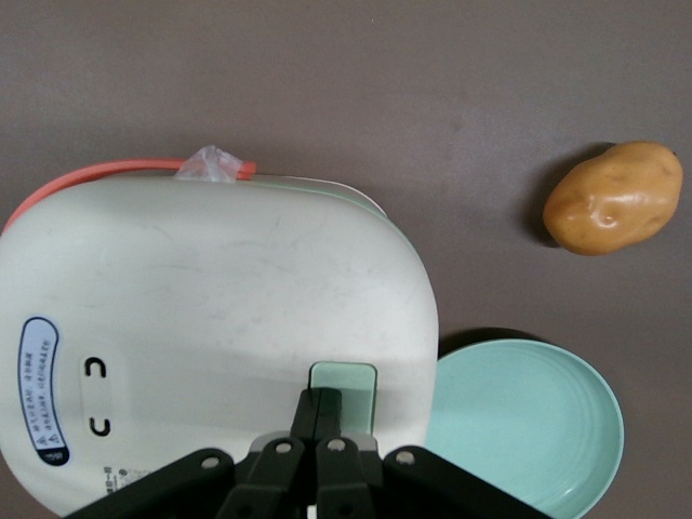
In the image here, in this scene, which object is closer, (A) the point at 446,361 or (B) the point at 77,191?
(B) the point at 77,191

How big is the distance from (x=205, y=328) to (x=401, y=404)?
7.9cm

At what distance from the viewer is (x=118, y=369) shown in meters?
0.154

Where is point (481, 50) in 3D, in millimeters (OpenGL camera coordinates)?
(94, 152, -299)

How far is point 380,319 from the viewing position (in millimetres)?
152

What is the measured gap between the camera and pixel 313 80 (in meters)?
0.306

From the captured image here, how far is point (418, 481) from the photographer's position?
93mm

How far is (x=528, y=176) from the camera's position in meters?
0.318

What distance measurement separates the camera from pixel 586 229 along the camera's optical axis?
276 millimetres

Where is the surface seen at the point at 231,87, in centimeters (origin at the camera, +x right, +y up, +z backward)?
(-8.9, 12.9, -30.9)

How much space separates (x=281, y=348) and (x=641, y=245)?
31.3cm

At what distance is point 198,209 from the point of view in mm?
151

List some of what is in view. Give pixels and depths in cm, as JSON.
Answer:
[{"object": "cream lid", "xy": [216, 313], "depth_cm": 14.9}, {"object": "orange-brown potato", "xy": [612, 198], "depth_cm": 26.7}]

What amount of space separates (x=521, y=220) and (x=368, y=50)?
17.3cm

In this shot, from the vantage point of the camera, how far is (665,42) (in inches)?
11.58

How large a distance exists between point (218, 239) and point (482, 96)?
242mm

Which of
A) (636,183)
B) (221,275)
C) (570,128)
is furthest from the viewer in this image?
(570,128)

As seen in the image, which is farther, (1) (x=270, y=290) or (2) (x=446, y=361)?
(2) (x=446, y=361)
